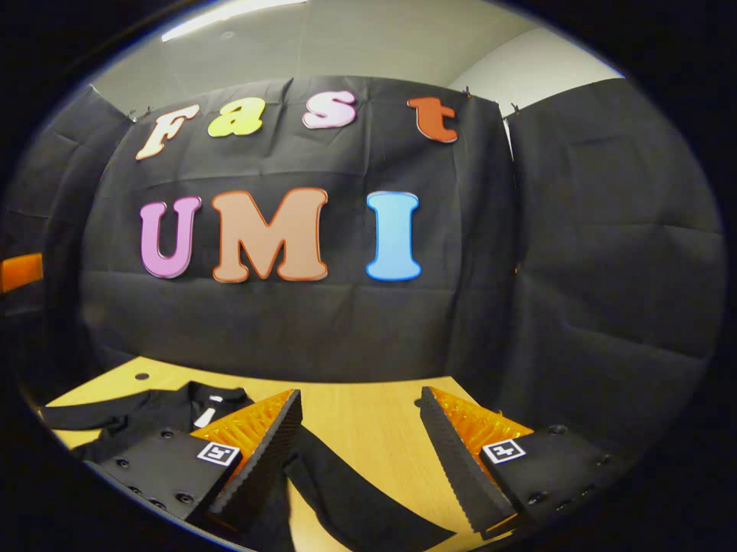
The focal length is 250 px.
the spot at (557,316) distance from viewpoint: 63.9 centimetres.
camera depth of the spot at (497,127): 81.3 centimetres.
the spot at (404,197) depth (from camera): 74.2 centimetres.
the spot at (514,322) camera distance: 79.7 centimetres.
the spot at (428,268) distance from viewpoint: 74.7 centimetres.
